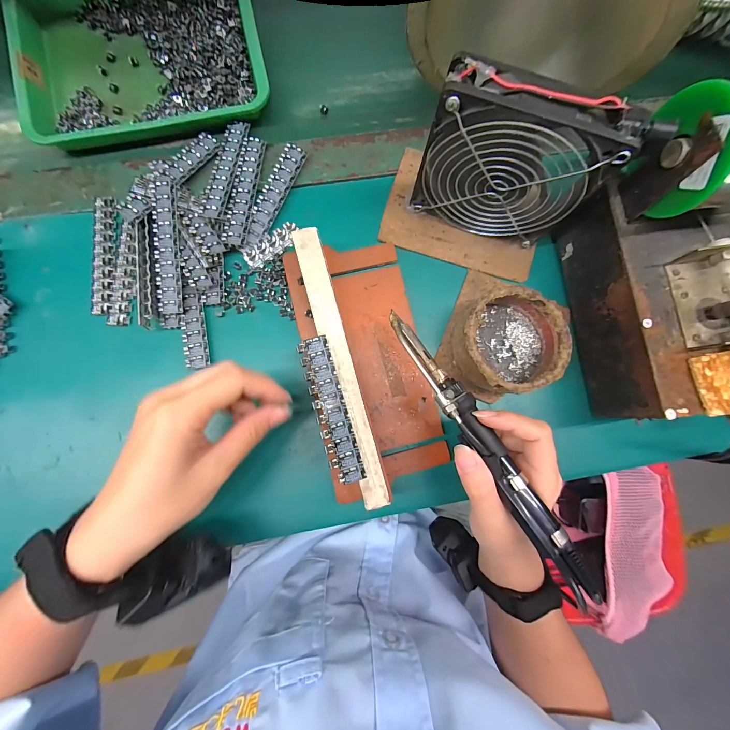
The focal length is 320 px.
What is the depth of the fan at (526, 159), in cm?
24.0
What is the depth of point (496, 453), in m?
0.198
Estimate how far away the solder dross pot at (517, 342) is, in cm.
26.8
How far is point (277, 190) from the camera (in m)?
0.287
